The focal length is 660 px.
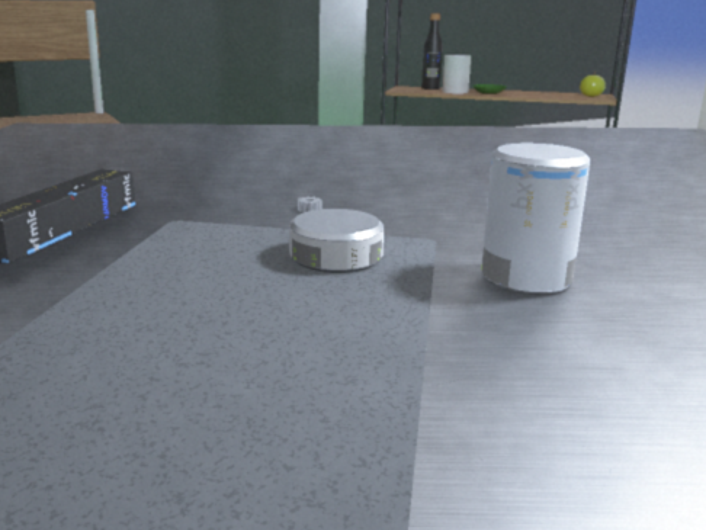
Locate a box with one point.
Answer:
(47, 215)

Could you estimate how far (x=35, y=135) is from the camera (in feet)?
3.752

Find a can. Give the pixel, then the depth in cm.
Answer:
(336,240), 55.5 cm

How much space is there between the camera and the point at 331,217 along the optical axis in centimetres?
60.3

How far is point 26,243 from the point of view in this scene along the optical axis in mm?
586

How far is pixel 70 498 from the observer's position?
301mm

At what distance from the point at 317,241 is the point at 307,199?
0.197 m

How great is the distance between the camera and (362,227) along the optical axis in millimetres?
577

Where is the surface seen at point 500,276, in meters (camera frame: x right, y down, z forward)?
(0.119, 0.008, 0.545)

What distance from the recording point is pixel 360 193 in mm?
819

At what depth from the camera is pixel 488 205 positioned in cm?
54.7

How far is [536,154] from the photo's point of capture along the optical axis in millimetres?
519

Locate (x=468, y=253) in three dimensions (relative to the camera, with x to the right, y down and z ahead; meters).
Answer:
(0.108, -0.012, 0.628)
